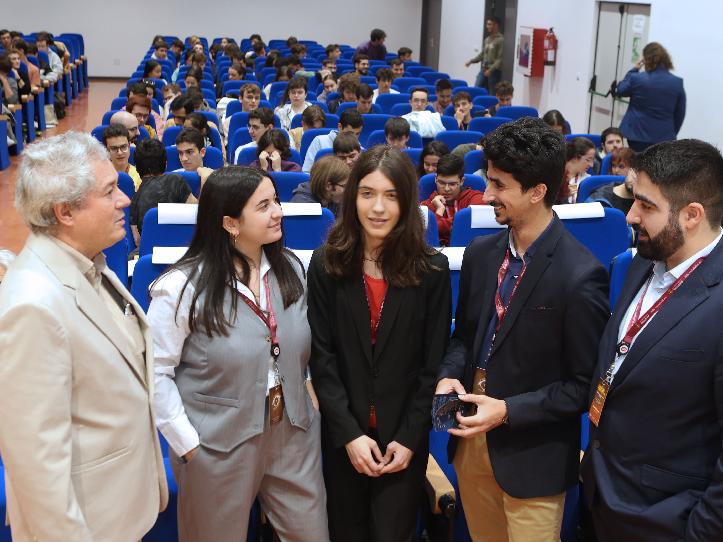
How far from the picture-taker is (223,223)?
69.2 inches

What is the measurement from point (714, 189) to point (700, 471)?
2.02 ft

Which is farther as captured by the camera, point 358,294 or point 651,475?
point 358,294

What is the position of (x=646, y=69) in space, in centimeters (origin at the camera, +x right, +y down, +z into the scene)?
(286, -202, 678)

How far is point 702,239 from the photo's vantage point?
4.94 feet

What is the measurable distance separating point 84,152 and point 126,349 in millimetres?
428

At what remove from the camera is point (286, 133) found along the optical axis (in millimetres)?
6139

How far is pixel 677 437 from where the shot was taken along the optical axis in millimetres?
1466

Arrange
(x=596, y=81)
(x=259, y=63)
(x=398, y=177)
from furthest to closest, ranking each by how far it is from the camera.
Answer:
(x=259, y=63) > (x=596, y=81) > (x=398, y=177)

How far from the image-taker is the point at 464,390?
1.72 metres

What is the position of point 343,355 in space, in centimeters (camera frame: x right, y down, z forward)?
(-5, 22, 180)

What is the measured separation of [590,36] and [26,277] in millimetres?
9583

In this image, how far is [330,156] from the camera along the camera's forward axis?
13.1 ft

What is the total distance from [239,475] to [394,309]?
0.57 m

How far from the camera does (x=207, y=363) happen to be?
1.69 metres

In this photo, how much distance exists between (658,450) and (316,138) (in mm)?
4458

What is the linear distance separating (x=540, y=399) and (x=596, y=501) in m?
0.28

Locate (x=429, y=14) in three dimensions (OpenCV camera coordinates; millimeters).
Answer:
(1829, -6861, 18302)

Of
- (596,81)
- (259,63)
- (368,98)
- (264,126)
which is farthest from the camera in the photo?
(259,63)

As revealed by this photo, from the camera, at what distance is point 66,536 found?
1339 mm

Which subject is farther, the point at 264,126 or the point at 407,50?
the point at 407,50

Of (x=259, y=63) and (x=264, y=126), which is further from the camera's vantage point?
(x=259, y=63)

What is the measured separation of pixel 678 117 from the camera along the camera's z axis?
6.79 metres
